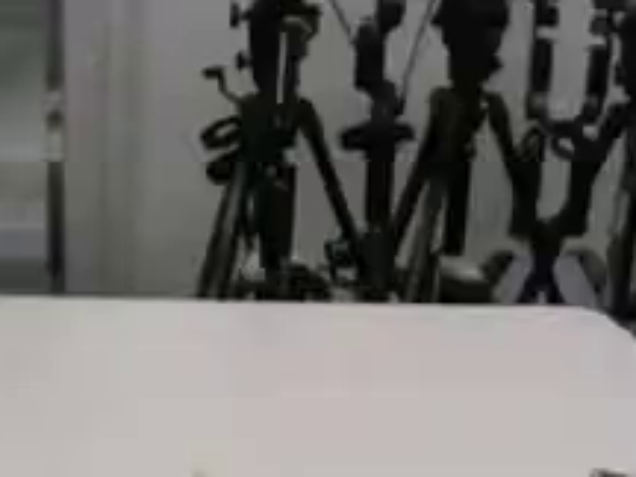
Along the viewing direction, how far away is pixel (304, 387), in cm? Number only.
58.0
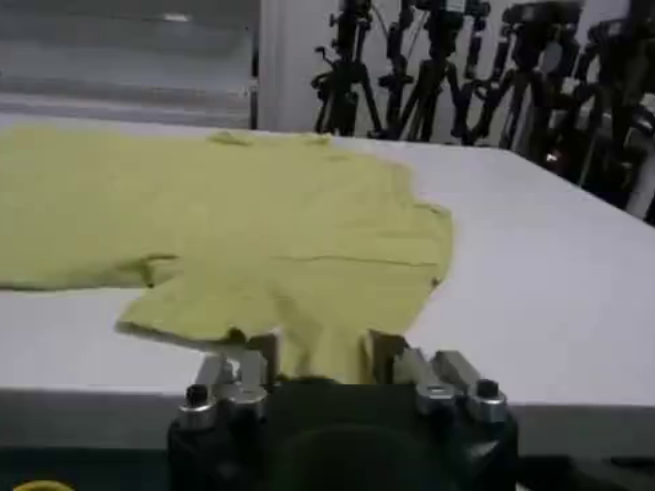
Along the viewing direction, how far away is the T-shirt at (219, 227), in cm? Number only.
36.1
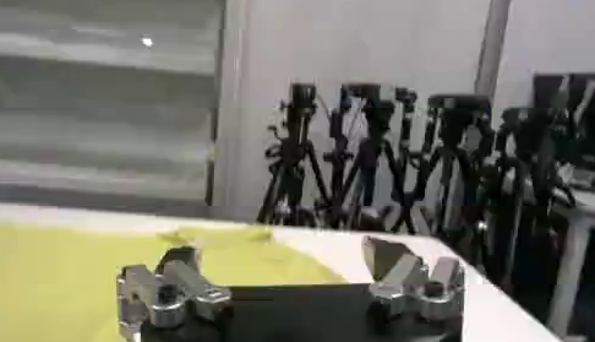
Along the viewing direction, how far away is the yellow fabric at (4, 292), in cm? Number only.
42.3
